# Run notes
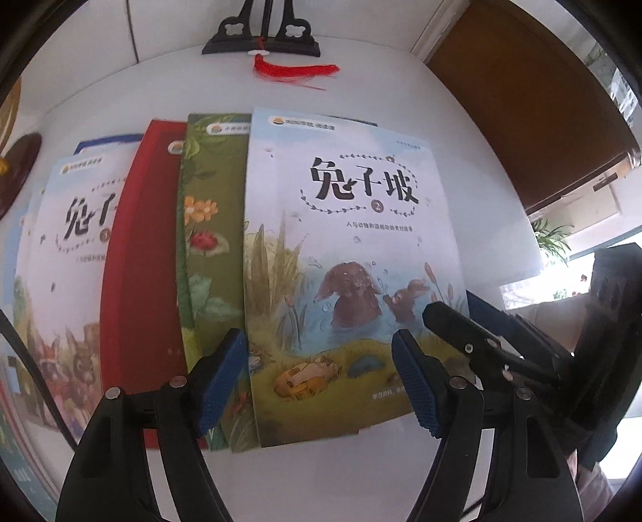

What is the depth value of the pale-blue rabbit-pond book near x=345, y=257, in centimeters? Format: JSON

{"answer_cm": 14.9}

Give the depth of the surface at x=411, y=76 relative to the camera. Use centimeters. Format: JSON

{"answer_cm": 29.8}

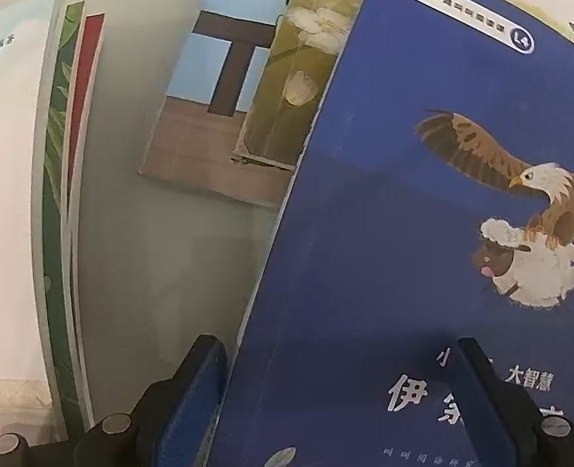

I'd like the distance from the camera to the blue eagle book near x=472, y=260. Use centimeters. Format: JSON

{"answer_cm": 11.3}

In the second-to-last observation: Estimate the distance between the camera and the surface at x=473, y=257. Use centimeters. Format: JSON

{"answer_cm": 21.5}

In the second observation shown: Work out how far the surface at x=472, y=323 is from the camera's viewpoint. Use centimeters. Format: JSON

{"answer_cm": 11.2}

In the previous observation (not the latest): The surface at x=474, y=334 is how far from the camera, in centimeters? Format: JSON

{"answer_cm": 11.2}

